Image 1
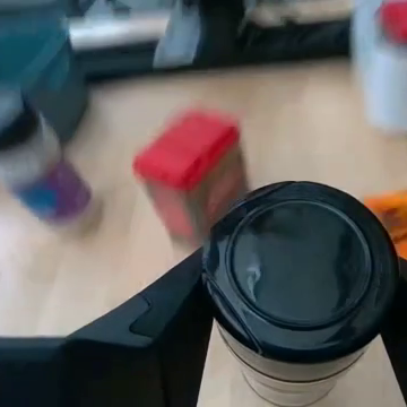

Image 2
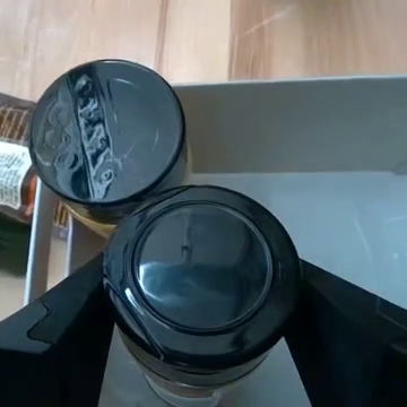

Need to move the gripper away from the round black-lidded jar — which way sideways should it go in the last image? Right.
